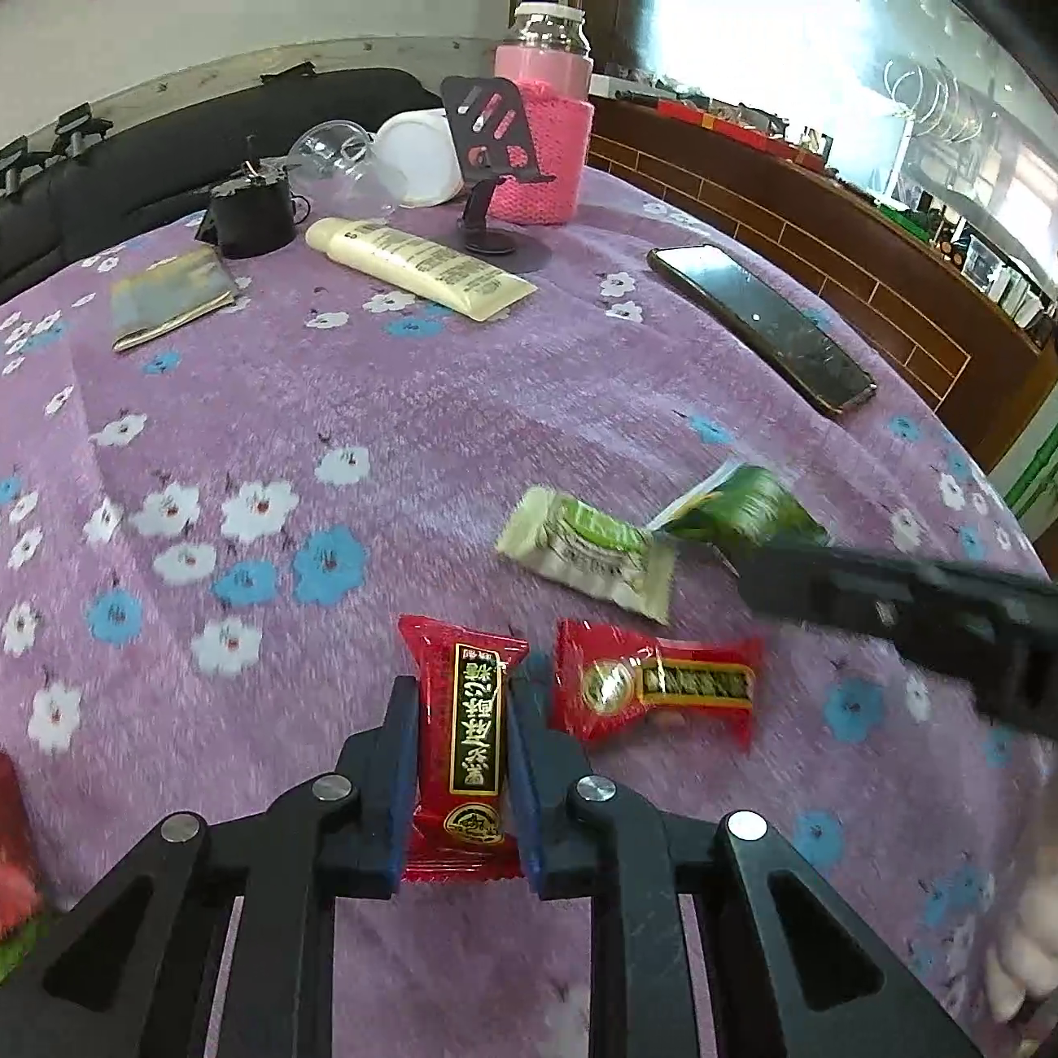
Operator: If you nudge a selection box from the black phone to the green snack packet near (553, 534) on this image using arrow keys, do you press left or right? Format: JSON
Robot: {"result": "left"}
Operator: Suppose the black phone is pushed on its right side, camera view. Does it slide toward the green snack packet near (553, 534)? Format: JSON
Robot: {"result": "yes"}
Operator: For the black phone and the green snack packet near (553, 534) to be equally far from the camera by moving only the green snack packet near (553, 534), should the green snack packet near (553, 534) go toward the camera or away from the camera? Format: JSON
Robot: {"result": "away from the camera"}
